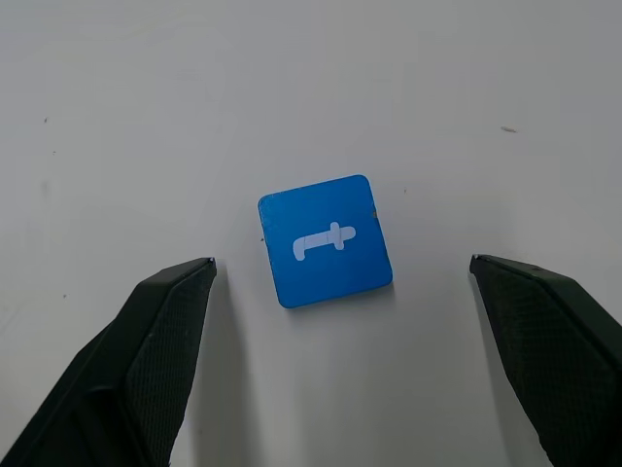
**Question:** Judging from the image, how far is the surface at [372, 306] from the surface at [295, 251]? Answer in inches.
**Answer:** 1.1 in

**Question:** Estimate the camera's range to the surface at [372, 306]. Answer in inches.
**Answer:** 4.1 in

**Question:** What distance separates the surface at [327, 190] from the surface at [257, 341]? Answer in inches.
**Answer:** 1.8 in

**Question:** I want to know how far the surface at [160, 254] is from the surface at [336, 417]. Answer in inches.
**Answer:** 2.6 in

